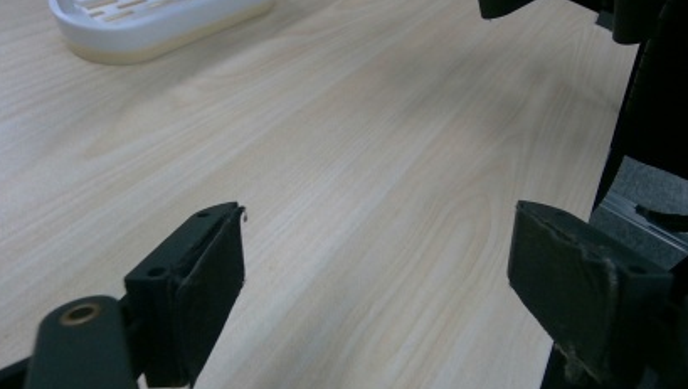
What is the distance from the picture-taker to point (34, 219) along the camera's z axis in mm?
165

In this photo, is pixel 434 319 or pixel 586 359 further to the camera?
pixel 434 319

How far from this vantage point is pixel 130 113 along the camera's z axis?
21.3 cm

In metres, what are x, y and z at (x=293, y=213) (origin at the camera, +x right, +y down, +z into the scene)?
(-0.026, 0.010, 0.192)

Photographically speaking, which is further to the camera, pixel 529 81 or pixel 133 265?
pixel 529 81

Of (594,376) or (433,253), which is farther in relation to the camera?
(433,253)

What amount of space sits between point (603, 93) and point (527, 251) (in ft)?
1.100

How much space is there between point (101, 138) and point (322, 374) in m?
0.168

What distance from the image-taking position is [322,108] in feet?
0.808

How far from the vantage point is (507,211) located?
0.221 m

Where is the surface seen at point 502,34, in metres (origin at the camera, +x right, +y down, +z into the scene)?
(0.161, -0.163, 0.368)

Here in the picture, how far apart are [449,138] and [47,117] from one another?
0.242m

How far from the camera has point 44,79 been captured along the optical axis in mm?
217

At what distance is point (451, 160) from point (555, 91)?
158 millimetres

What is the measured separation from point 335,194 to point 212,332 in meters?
0.134

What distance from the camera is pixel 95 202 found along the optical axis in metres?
0.175

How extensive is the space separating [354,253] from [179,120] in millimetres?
131

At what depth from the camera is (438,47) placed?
326 mm

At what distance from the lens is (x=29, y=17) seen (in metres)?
0.247

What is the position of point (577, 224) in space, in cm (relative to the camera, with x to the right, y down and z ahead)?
(5.2, 0.7, 8.0)

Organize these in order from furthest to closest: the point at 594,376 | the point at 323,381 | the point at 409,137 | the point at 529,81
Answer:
1. the point at 529,81
2. the point at 409,137
3. the point at 323,381
4. the point at 594,376

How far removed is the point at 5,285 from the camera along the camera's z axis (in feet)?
0.482

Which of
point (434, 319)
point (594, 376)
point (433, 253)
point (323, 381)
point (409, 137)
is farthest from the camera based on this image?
point (409, 137)
